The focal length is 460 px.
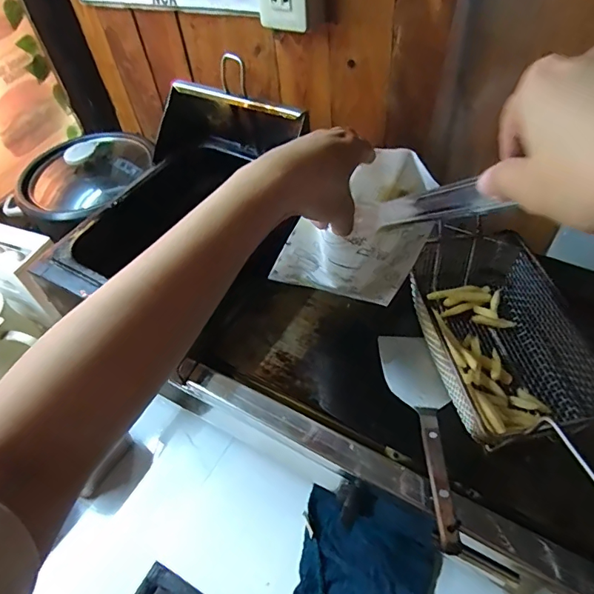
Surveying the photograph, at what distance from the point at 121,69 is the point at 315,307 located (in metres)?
0.645

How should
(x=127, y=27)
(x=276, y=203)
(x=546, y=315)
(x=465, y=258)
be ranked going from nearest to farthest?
1. (x=276, y=203)
2. (x=546, y=315)
3. (x=465, y=258)
4. (x=127, y=27)

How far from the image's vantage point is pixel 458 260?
51.4 cm

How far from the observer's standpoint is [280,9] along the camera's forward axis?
586mm

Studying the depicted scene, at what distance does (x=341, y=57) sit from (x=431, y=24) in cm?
13.4

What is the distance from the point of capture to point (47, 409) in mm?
220

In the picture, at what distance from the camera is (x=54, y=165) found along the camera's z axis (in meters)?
0.763

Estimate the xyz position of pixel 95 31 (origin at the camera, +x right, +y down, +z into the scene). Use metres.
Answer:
(-0.354, -0.465, 0.810)

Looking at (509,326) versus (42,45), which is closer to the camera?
(509,326)

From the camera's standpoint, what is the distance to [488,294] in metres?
0.516

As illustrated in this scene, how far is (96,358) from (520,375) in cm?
39.9

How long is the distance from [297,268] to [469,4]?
0.337 m

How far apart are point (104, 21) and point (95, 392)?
0.801 metres

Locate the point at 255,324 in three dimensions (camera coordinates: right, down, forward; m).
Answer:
(-0.050, 0.032, 0.548)

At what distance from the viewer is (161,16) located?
730 millimetres

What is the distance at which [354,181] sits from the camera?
0.405 meters

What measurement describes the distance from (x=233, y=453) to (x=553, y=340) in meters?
0.400

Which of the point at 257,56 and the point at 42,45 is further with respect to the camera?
the point at 42,45

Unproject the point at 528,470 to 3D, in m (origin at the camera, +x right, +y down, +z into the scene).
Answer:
(0.208, 0.156, 0.415)

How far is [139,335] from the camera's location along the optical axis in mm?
241

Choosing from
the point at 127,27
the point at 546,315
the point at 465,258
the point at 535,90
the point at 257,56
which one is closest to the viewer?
the point at 535,90

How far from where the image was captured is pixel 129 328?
0.779 ft
